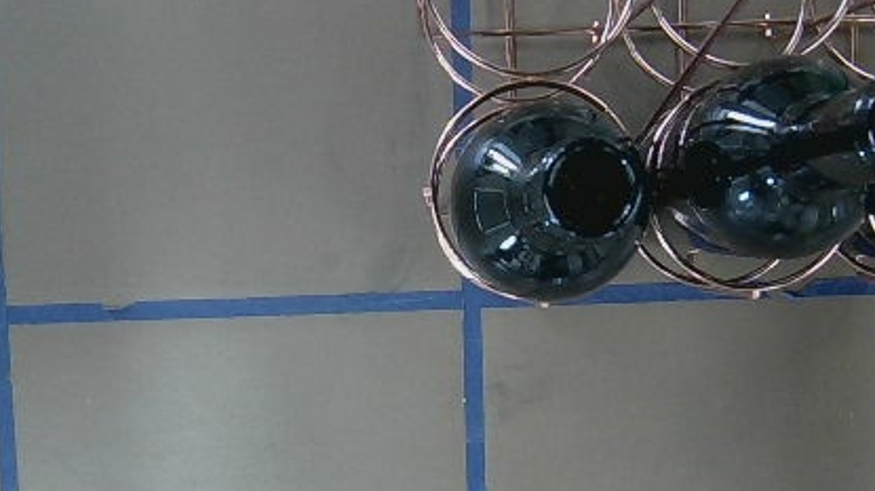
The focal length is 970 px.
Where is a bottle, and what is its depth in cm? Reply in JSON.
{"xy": [768, 163], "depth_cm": 31.8}
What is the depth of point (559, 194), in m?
0.250
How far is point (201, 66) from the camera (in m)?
0.495
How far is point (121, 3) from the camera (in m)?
0.491
